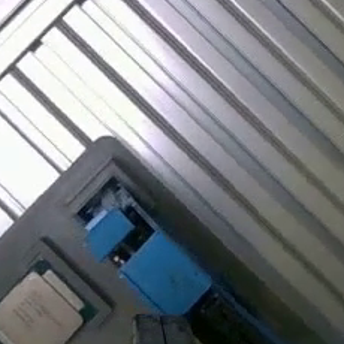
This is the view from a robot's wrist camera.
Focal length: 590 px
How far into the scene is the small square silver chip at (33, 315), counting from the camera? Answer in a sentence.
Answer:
It's roughly 33 cm from the lens.
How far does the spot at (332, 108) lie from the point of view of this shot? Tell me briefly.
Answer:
Estimated at 36 cm.
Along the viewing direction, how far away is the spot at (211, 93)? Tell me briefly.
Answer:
Roughly 36 cm from the viewpoint.
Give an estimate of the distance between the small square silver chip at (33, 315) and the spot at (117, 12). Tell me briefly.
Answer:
Somewhere around 18 cm.
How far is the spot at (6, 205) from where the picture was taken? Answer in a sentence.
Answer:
It's roughly 35 cm from the lens.
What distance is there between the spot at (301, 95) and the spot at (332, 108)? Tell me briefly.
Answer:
Looks like 2 cm.
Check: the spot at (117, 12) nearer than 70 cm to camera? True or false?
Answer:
True.
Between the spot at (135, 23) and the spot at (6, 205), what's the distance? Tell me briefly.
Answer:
About 13 cm apart.
